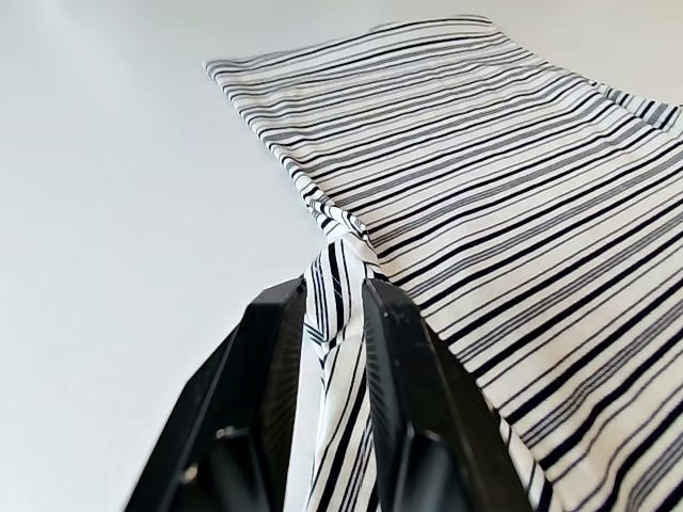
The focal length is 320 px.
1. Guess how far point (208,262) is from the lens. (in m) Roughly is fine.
Approx. 0.18 m.
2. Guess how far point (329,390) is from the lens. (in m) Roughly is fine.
Approx. 0.13 m.
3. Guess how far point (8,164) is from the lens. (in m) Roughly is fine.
Approx. 0.21 m.
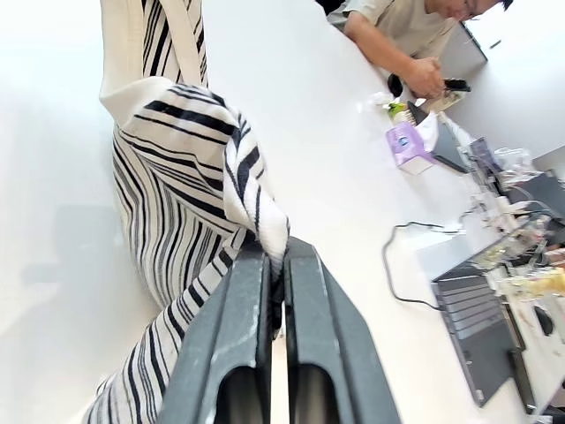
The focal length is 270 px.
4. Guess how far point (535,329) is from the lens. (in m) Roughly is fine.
Approx. 0.86 m.
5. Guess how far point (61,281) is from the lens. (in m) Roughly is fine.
Approx. 0.23 m.
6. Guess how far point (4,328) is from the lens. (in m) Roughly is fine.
Approx. 0.20 m.
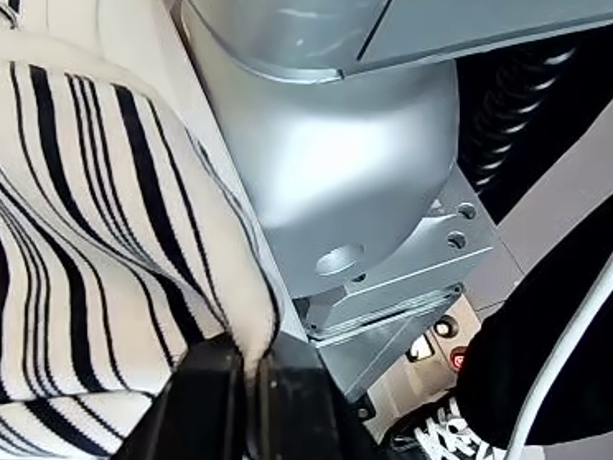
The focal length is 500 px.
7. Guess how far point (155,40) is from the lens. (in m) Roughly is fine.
Approx. 0.15 m.
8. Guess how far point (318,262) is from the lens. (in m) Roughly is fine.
Approx. 0.21 m.
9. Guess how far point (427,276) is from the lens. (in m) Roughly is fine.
Approx. 0.27 m.
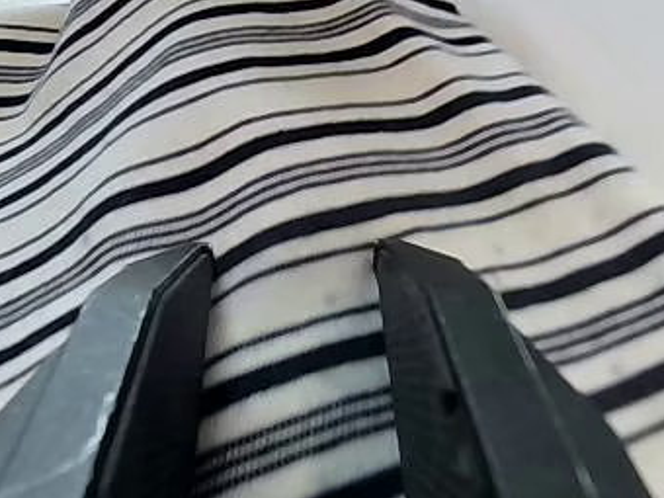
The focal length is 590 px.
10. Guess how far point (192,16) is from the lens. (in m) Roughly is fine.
Approx. 0.13 m.
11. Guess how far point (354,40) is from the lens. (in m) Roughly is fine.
Approx. 0.14 m.
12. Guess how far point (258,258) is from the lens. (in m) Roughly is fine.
Approx. 0.10 m.
